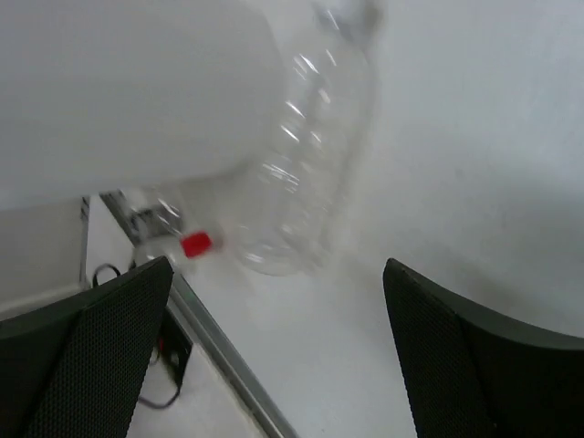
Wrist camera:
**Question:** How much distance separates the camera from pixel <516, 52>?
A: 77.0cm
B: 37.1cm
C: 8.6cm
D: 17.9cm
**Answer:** D

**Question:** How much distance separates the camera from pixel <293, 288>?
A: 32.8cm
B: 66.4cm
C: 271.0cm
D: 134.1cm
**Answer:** A

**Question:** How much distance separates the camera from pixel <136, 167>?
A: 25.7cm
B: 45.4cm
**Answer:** A

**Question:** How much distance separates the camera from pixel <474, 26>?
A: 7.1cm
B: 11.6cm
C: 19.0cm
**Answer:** C

